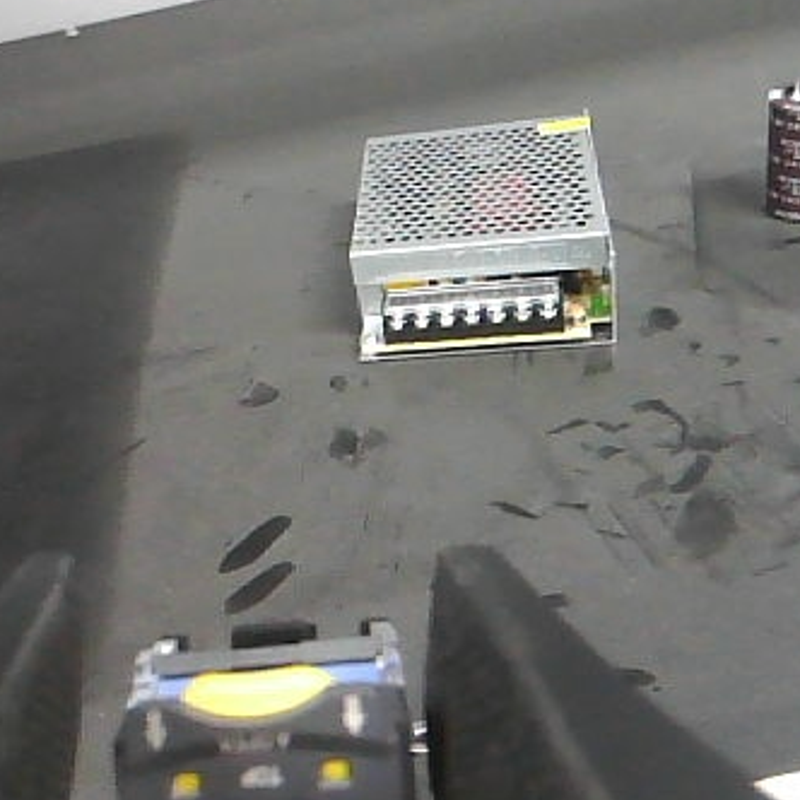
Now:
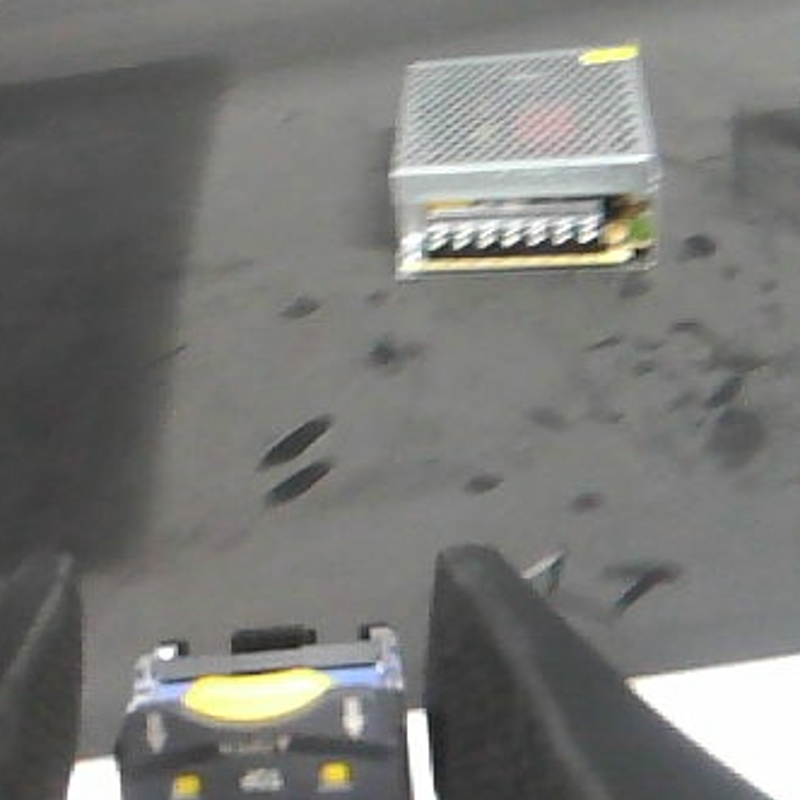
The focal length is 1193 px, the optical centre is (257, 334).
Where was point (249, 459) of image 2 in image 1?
[208, 562]
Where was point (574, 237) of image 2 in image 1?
[535, 314]
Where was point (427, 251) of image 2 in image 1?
[388, 333]
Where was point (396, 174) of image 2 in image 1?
[355, 254]
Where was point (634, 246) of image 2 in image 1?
[596, 322]
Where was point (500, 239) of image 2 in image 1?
[460, 319]
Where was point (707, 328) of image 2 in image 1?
[672, 407]
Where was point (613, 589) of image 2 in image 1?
hidden
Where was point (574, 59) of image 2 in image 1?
[529, 130]
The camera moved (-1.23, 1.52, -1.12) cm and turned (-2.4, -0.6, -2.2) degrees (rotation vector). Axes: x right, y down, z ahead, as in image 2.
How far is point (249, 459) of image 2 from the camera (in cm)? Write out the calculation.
Same point in image 1: (208, 562)
Lens distortion: small
Without the rotation = (208, 562) rotated by (2.4, 0.6, 2.2) degrees = (213, 509)
Parallax in y = 509 - 459 = 50 px
Pixels from centre = 509 - 334 = 175 px
Depth = (focal length · move down - pixels from centre · move ahead) / parallax = (1193 · 1.52 - 175 · (-1.12)) / 50 = (1813.36 - (-196)) / 50 = 2009.36 / 50 = 40.2 cm
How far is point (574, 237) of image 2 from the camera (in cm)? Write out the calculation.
Same point in image 1: (535, 314)
Lens distortion: small
Without the rotation = (535, 314) rotated by (2.4, 0.6, 2.2) degrees = (550, 275)
Parallax in y = 275 - 237 = 38 px
Pixels from centre = 275 - 334 = -59 px
Depth = (focal length · move down - pixels from centre · move ahead) / parallax = (1193 · 1.52 - (-59) · (-1.12)) / 38 = (1813.36 - 66.08) / 38 = 1747.28 / 38 = 46.0 cm
